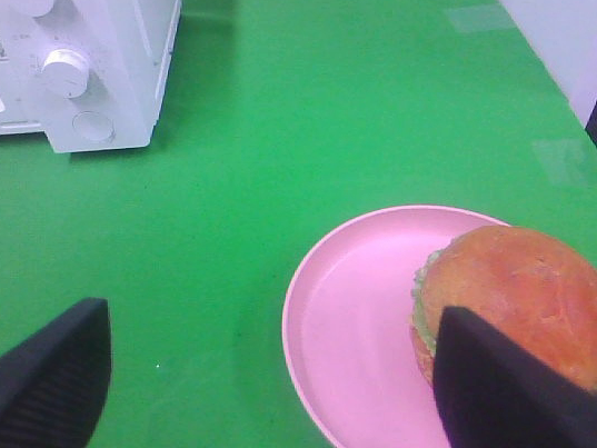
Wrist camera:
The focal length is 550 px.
Input: Determine whether pixel x=350, y=153 or pixel x=271, y=317 is closer to the camera. Tell me briefly.
Output: Looks like pixel x=271, y=317.
Input: Which is nearer to the camera, would you say: pixel x=196, y=39 or pixel x=579, y=396? Tell me briefly.
Output: Closer: pixel x=579, y=396
Input: At what distance from the camera does pixel x=534, y=224 appear? Tell me briefly.
Output: Depth: 45.9 centimeters.
Input: Depth comparison between pixel x=531, y=249 and pixel x=40, y=200: which is farther? Tell me briefly.
Output: Pixel x=40, y=200 is deeper.
Input: Find the real distance, not the image one, between pixel x=350, y=153 and pixel x=40, y=200. Tell me briefly.
Output: About 28.8 centimeters.
